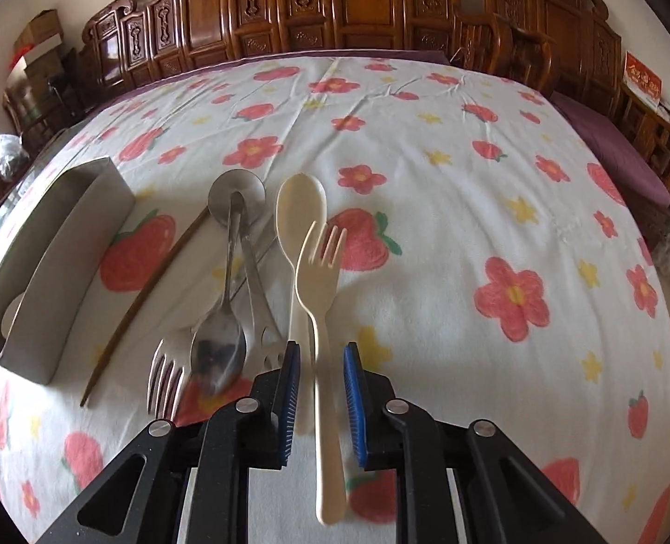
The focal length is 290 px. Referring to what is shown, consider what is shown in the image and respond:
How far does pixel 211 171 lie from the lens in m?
0.232

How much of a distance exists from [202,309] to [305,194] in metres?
0.096

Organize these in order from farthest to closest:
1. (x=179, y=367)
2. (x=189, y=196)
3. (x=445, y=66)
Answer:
(x=445, y=66) → (x=189, y=196) → (x=179, y=367)

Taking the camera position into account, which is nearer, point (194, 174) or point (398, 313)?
point (398, 313)

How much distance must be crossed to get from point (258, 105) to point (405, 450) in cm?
37.4

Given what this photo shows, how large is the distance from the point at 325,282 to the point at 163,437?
110 millimetres

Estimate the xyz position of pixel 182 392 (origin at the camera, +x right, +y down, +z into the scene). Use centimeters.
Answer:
(-7.4, 5.8, 11.6)

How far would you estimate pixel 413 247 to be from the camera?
171 millimetres

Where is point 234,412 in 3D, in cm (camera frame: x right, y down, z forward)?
(-2.9, 4.0, 7.1)

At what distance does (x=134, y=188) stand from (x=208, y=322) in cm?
20.2

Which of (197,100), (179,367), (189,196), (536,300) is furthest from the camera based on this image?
(197,100)

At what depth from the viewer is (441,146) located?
0.764 feet

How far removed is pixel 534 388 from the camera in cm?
11.7

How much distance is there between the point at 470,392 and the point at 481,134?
0.257 m

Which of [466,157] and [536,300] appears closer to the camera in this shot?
[536,300]

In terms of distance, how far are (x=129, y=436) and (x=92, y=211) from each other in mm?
174

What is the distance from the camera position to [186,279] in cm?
16.8

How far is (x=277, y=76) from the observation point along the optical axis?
373 millimetres

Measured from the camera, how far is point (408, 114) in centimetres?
27.1

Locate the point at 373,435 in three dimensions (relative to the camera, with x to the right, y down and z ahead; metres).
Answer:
(0.011, 0.045, 0.070)

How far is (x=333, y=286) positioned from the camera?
152mm

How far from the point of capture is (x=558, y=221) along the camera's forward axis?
0.590ft

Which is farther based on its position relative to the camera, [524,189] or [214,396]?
[524,189]
